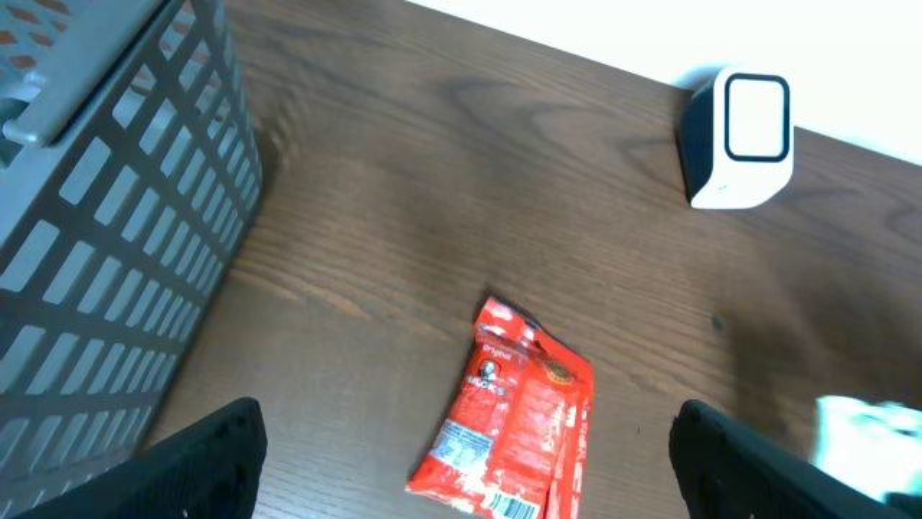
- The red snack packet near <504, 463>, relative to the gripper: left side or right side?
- Right.
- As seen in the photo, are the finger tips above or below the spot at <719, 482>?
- Above.
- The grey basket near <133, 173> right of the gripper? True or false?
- False.
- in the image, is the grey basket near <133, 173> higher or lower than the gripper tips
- Higher.
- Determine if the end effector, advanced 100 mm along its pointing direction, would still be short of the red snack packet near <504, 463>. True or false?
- True.
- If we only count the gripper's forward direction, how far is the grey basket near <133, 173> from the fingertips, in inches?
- Approx. 5.2 in.
